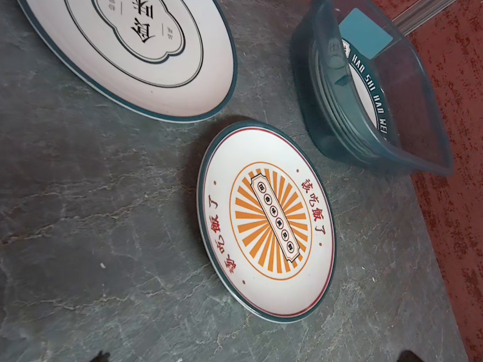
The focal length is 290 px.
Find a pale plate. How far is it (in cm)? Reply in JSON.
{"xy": [264, 212], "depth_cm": 28.5}
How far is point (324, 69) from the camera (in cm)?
32.8
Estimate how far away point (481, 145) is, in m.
0.585
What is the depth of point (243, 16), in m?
0.361
